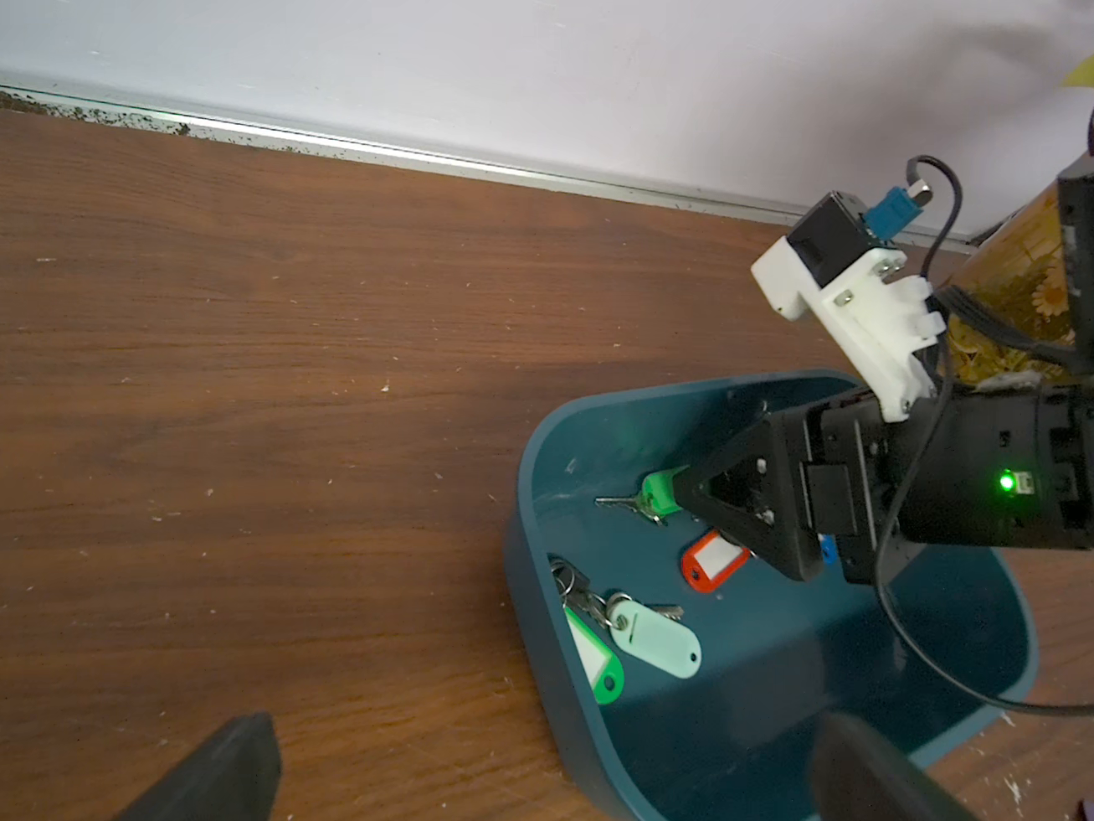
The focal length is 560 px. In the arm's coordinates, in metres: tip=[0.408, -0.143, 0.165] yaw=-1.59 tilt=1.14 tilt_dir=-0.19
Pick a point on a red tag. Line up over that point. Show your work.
Red tag: at (713, 559)
Where the gripper would land: (399, 797)
Gap right in the image ≈ 0.149 m
Gap up in the image ≈ 0.100 m
Image right, in the arm's axes = (cos(yaw), sin(yaw)) = (cos(-1.59), sin(-1.59)) = (-0.019, -1.000)
Image up, in the arm's axes = (-sin(yaw), cos(yaw)) = (1.000, -0.019)
Move = gap right × image right + gap up × image up = 0.149 × (-0.019, -1.000) + 0.100 × (1.000, -0.019) = (0.097, -0.151) m
Goal = tip + move = (0.408, -0.143) + (0.097, -0.151) = (0.505, -0.294) m
Distance to move = √(0.097² + (-0.151)²) = 0.179 m
Lined up before the move (within 0.02 m)? 0.179 ≥ 0.02, so no
